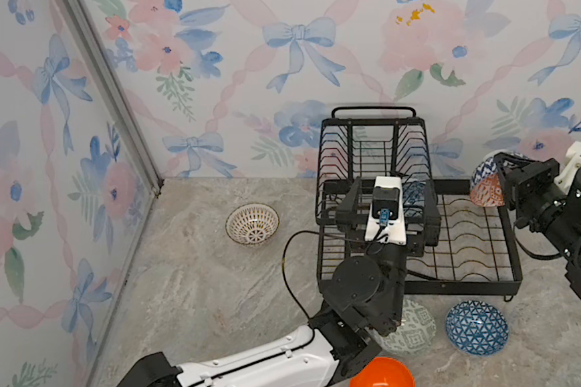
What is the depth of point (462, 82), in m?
1.054
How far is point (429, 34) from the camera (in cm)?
97.6
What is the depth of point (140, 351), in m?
0.950
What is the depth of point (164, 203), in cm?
119.9
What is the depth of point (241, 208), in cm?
110.4
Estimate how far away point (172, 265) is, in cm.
107.5
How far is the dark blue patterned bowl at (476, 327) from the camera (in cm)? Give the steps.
Edges: (444, 327), (508, 327)
Physical size ≈ 11.9 cm
Apparent size = 508 - 444 = 64 px
Focal length ≈ 500 px
Distance from the camera = focal length × physical size / apparent size = 500 × 11.9 / 64 = 93.0 cm
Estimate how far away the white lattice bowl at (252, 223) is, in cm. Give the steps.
Edges: (225, 223), (279, 223)
Physical size ≈ 11.7 cm
Apparent size = 279 - 225 = 54 px
Distance from the camera = focal length × physical size / apparent size = 500 × 11.7 / 54 = 108.3 cm
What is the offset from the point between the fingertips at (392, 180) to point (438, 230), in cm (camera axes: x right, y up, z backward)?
5.8, -7.0, 4.4
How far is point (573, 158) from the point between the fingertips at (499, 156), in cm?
10.6
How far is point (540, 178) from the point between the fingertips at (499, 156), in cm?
10.7
